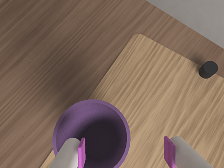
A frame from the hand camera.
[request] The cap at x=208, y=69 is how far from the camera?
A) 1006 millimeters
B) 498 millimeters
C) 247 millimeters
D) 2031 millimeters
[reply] C
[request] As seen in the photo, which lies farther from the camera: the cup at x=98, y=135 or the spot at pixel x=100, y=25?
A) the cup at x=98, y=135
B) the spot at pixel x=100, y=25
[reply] B
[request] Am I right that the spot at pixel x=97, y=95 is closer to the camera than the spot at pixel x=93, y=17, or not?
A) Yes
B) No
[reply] A
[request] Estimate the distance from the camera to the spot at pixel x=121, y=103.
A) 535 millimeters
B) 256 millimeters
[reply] B
